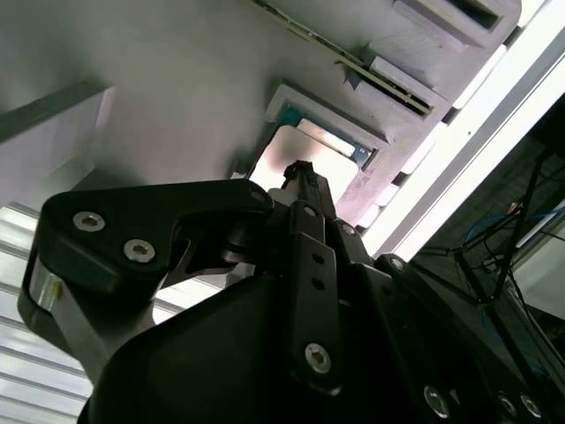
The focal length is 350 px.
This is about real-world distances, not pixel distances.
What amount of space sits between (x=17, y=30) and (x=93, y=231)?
138mm

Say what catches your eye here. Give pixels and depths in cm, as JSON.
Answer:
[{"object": "cpu", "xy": [309, 150], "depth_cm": 15.9}]

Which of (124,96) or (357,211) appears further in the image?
(357,211)

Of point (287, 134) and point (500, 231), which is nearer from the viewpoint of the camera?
point (287, 134)

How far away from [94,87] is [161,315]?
164 millimetres

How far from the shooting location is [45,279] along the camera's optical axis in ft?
0.25

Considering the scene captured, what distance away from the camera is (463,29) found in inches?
4.86

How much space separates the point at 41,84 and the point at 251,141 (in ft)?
0.34

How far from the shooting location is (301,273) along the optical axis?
86 millimetres

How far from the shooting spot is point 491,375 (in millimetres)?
86

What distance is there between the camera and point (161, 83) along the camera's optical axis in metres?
0.16

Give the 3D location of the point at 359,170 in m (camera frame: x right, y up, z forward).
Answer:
(0.037, 0.019, 0.167)

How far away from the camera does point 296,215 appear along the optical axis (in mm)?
118

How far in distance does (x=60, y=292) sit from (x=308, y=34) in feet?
0.37

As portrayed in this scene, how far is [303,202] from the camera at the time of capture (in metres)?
0.13

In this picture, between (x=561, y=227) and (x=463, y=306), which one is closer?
(x=561, y=227)

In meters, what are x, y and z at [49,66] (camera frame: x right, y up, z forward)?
(-0.107, 0.066, 0.160)

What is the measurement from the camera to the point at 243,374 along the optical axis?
0.06 m
